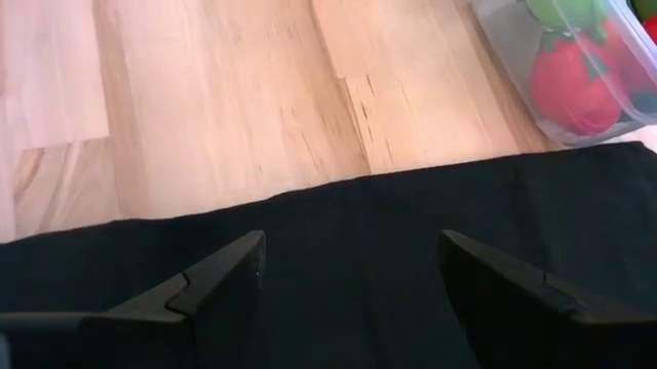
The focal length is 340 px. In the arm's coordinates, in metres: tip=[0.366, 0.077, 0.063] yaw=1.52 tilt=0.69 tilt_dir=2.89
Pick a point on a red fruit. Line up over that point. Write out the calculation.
Red fruit: at (576, 101)
Where the gripper would land: (326, 263)
Gap right in the picture ≈ 0.147 m
Gap up in the picture ≈ 0.095 m
Picture right, in the arm's axes = (cos(yaw), sin(yaw)) = (cos(1.52), sin(1.52)) = (0.051, 0.999)
Picture up, in the arm's axes = (-sin(yaw), cos(yaw)) = (-0.999, 0.051)
Move = gap right × picture right + gap up × picture up = 0.147 × (0.051, 0.999) + 0.095 × (-0.999, 0.051) = (-0.087, 0.152) m
Target = tip + move = (0.366, 0.077) + (-0.087, 0.152) = (0.279, 0.229) m
Length of the move = √((-0.087)² + 0.152²) = 0.175 m
Lined up to begin with (within 0.02 m)? 0.175 ≥ 0.02, so no
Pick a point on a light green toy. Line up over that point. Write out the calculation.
Light green toy: at (552, 14)
Where the gripper would land: (326, 263)
Gap right in the picture ≈ 0.122 m
Gap up in the picture ≈ 0.135 m
Picture right, in the arm's axes = (cos(yaw), sin(yaw)) = (cos(1.52), sin(1.52)) = (0.051, 0.999)
Picture up, in the arm's axes = (-sin(yaw), cos(yaw)) = (-0.999, 0.051)
Move = gap right × picture right + gap up × picture up = 0.122 × (0.051, 0.999) + 0.135 × (-0.999, 0.051) = (-0.129, 0.129) m
Target = tip + move = (0.366, 0.077) + (-0.129, 0.129) = (0.237, 0.206) m
Length of the move = √((-0.129)² + 0.129²) = 0.182 m
Lined up to begin with (within 0.02 m)? 0.182 ≥ 0.02, so no
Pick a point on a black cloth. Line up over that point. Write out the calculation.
Black cloth: at (557, 206)
Where the gripper would land: (326, 263)
Gap right in the picture ≈ 0.153 m
Gap up in the picture ≈ 0.039 m
Picture right, in the arm's axes = (cos(yaw), sin(yaw)) = (cos(1.52), sin(1.52)) = (0.051, 0.999)
Picture up, in the arm's axes = (-sin(yaw), cos(yaw)) = (-0.999, 0.051)
Move = gap right × picture right + gap up × picture up = 0.153 × (0.051, 0.999) + 0.039 × (-0.999, 0.051) = (-0.031, 0.155) m
Target = tip + move = (0.366, 0.077) + (-0.031, 0.155) = (0.335, 0.232) m
Length of the move = √((-0.031)² + 0.155²) = 0.158 m
Lined up to begin with (within 0.02 m)? 0.158 ≥ 0.02, so no
